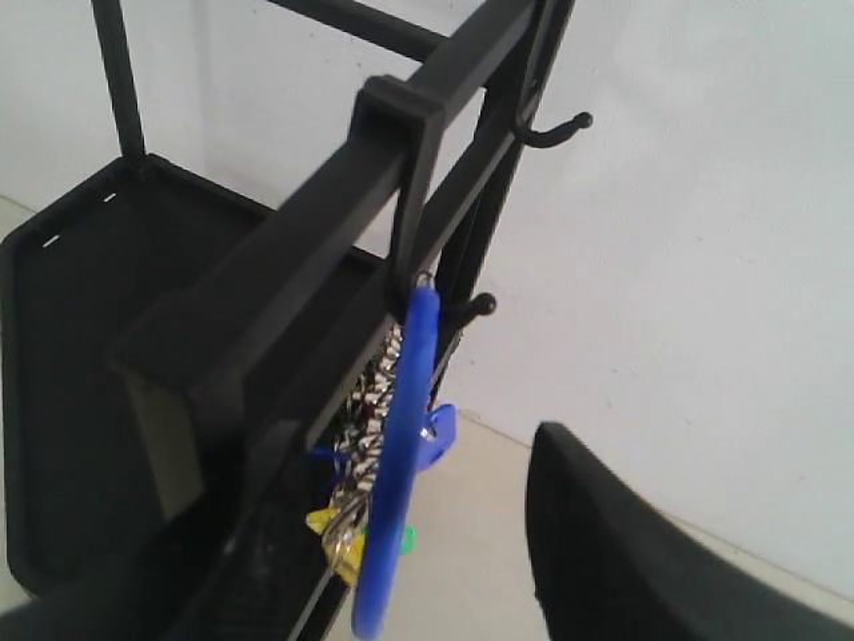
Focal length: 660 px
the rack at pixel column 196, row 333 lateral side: left
